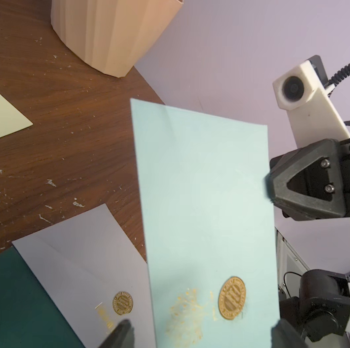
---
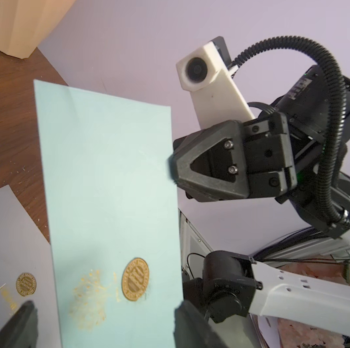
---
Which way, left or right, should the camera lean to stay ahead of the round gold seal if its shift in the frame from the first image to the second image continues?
left

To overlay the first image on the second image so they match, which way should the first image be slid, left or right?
left

